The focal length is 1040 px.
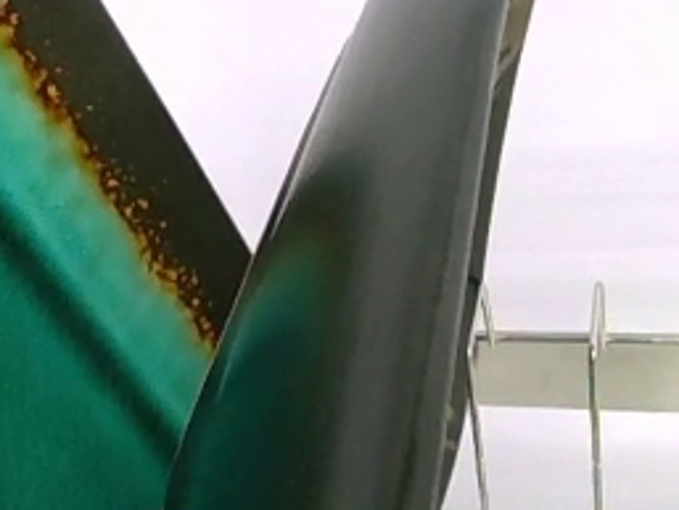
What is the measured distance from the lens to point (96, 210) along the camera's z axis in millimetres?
209

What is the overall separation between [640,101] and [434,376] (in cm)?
37.9

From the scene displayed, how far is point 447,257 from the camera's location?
11.8cm

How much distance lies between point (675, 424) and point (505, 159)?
0.207m

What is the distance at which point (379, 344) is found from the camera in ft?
0.370

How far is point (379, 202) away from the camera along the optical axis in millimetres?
122

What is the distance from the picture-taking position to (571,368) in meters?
0.281

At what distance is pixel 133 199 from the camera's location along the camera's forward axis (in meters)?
0.217

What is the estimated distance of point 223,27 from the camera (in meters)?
0.484

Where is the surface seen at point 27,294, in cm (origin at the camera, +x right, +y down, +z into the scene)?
(-5.9, 0.7, 19.2)

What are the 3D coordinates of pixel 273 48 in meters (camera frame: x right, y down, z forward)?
(-0.031, -0.091, 0.485)

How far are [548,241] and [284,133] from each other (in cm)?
13.7

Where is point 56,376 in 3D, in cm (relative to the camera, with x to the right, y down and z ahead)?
(-5.5, 2.3, 19.6)

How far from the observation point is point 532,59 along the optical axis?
46.3cm

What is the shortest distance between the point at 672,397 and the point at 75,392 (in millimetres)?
162

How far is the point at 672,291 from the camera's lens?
52.1cm
